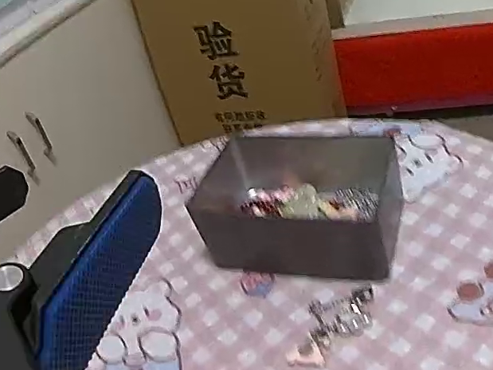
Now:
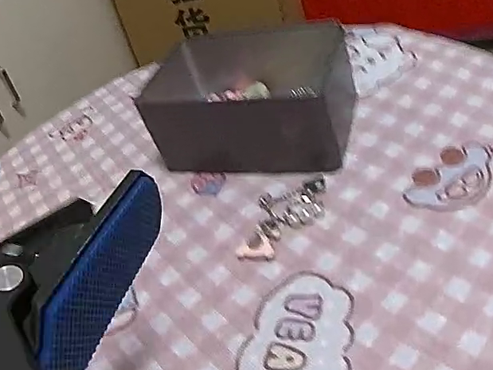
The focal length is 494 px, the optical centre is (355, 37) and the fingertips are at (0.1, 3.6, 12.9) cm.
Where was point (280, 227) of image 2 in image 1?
[330, 336]
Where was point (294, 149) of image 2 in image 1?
[343, 258]
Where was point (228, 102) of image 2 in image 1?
[282, 219]
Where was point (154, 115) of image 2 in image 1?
[205, 220]
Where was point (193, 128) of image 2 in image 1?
[244, 234]
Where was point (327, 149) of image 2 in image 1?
[376, 261]
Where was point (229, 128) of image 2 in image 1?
[281, 236]
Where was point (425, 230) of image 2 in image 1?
[468, 344]
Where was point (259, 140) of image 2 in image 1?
[310, 250]
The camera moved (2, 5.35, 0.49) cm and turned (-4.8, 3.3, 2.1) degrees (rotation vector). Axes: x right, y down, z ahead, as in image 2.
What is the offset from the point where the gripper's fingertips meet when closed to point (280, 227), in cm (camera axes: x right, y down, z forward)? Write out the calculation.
In image 1: (330, 336)
Lens distortion: too large to triangulate
Estimated depth ≈ 29.2 cm
Right of the camera ≈ -4.8 cm
Down from the camera ≈ 12.0 cm
From the fingertips = (right, down, depth) - fingertips = (-4.8, 12.0, 29.2) - (0.1, 3.6, 12.9) = (-4.9, 8.4, 16.3) cm
Between the fingers? no
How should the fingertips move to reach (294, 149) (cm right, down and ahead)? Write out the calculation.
In image 1: (343, 258)
Lens distortion: too large to triangulate
Estimated depth ≈ 32.1 cm
Right of the camera ≈ -4.1 cm
Down from the camera ≈ 7.5 cm
From the fingertips = (right, down, depth) - fingertips = (-4.1, 7.5, 32.1) - (0.1, 3.6, 12.9) = (-4.2, 3.9, 19.2) cm
Between the fingers? no
